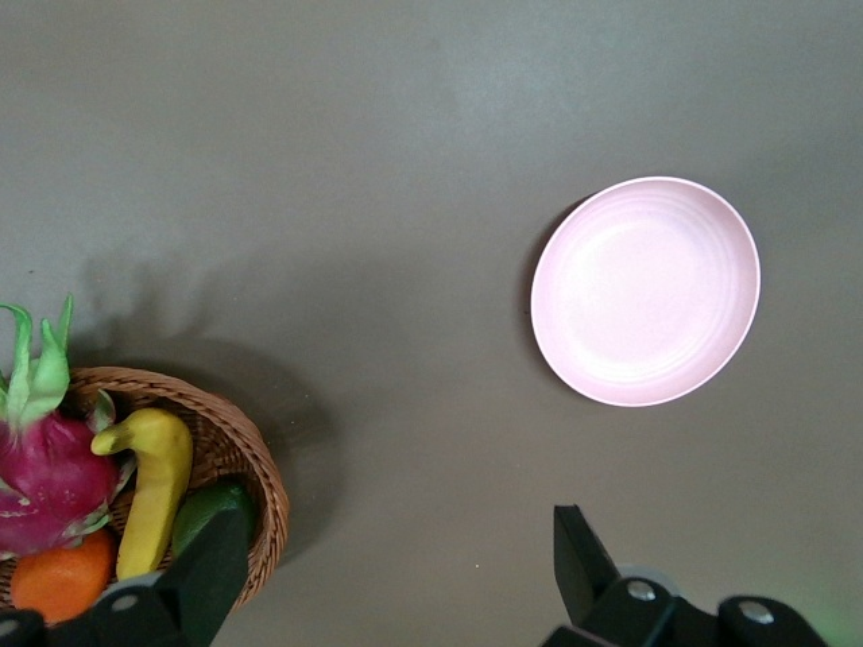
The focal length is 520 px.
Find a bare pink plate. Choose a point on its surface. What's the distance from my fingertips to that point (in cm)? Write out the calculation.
Where the fingertips would meet: at (400, 515), depth ≈ 16.4 cm
Bare pink plate: at (649, 276), depth ≈ 45.1 cm
Ahead = object depth - fingertip depth = 45.1 - 16.4 = 28.7 cm
Right of the fingertips ≈ 19.7 cm
Down from the fingertips ≈ -10.2 cm
Total distance = sqrt(ahead^2 + right^2 + down^2) = sqrt(28.7^2 + 19.7^2 + (-10.2)^2) = 36.3 cm
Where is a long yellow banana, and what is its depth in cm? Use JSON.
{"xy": [154, 434], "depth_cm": 38.6}
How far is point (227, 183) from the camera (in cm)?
41.7
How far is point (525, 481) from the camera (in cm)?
50.2
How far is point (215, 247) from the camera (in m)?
0.43
